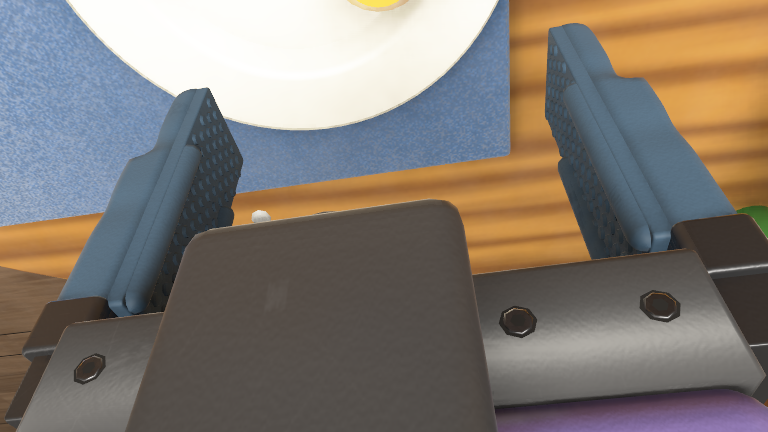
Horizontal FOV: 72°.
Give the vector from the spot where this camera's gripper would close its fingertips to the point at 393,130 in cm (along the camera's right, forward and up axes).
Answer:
(0.7, 17.5, 1.9)

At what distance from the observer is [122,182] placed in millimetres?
123

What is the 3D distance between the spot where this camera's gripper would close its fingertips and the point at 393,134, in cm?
17.8

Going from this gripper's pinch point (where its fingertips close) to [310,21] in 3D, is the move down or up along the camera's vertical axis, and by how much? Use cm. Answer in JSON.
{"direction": "up", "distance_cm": 6.8}

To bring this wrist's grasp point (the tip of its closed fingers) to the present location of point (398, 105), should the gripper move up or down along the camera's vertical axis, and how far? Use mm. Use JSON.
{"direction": "up", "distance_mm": 28}

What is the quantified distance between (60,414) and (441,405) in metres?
0.059

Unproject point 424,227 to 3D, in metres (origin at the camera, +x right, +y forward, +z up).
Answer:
(0.004, 0.054, -0.001)

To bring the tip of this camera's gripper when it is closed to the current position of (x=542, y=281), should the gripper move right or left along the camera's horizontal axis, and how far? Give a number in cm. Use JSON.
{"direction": "right", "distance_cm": 2.3}

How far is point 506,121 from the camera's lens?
1.068ft

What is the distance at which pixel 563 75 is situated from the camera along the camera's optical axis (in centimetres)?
13.0

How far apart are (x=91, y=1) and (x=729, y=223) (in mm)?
281

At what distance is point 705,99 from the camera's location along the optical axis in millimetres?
329

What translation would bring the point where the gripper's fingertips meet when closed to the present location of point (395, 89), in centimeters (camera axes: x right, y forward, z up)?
(0.7, 13.5, 3.6)

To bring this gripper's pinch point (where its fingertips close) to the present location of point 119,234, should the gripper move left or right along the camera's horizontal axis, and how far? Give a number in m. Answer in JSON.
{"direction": "left", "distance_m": 0.054}

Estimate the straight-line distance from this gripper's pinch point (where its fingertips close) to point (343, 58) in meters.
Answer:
0.139

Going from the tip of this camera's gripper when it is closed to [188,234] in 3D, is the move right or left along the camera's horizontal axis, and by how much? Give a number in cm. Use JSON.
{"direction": "left", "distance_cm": 4.6}

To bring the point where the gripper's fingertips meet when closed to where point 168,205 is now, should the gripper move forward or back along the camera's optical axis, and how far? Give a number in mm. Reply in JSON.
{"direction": "back", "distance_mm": 38}

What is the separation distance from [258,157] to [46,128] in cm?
13.0

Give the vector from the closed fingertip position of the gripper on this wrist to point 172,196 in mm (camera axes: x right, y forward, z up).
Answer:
(-47, -36, -30)

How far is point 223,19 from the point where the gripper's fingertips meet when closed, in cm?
16.1
